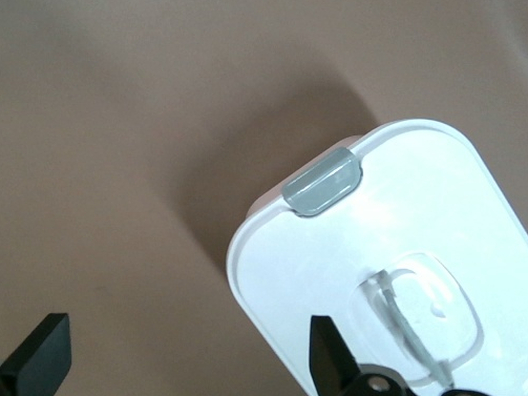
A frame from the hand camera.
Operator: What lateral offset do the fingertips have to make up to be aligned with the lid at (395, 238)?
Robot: right: 163 millimetres
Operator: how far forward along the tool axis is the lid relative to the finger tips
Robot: 182 millimetres
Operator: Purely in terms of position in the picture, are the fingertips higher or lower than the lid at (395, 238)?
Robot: lower
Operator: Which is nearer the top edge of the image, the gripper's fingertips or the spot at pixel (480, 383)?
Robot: the gripper's fingertips
